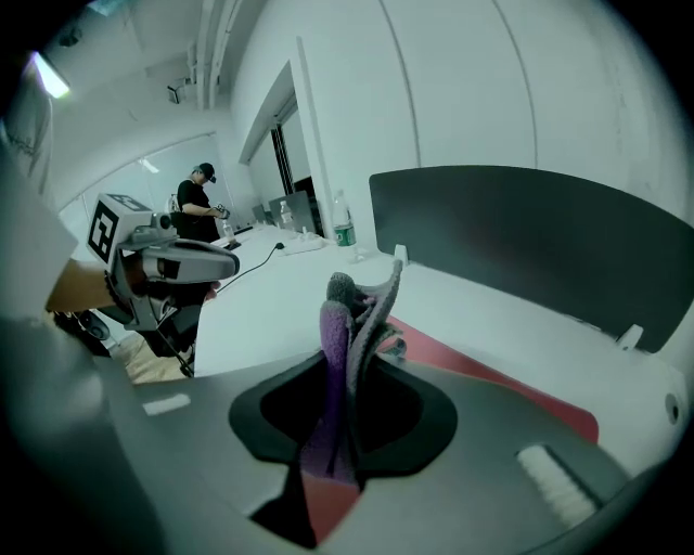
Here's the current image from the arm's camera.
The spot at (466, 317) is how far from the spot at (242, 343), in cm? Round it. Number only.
45
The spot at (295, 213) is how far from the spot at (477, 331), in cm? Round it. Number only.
95
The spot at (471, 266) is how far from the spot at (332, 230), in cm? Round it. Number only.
67
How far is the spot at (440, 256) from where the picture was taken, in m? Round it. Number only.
0.37
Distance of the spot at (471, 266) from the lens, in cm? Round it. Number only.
32
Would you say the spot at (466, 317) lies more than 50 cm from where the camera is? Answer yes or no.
No.
